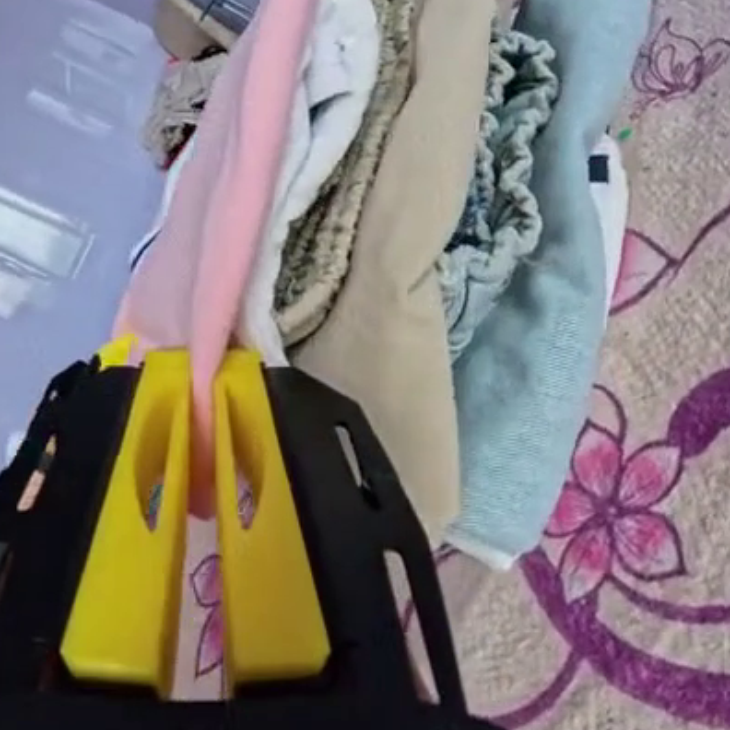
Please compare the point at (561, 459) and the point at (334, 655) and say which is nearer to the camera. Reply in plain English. The point at (334, 655) is the nearer one.
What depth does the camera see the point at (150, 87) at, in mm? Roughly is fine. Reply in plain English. Roughly 1797 millimetres from the viewpoint.
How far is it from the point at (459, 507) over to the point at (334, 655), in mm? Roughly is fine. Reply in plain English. About 94 millimetres.
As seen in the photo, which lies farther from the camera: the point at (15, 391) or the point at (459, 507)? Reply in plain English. Farther: the point at (15, 391)
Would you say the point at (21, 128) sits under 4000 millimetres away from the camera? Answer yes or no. Yes
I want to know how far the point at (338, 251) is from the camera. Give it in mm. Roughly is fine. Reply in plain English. 152 millimetres, roughly.
